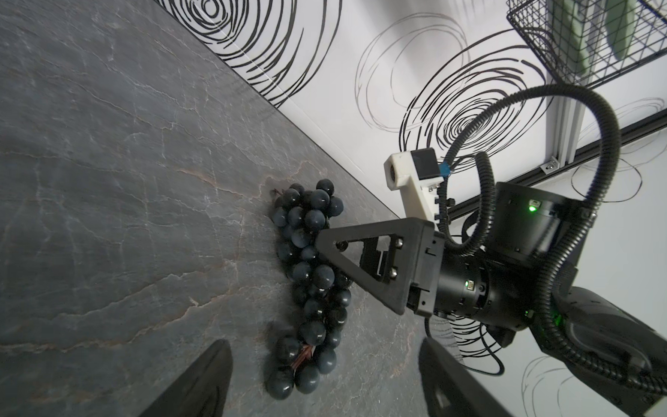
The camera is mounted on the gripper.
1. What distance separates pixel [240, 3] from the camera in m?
0.301 meters.
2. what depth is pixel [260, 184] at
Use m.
0.261 meters.
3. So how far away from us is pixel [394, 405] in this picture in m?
0.297 meters.
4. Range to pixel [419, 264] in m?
0.188 meters.
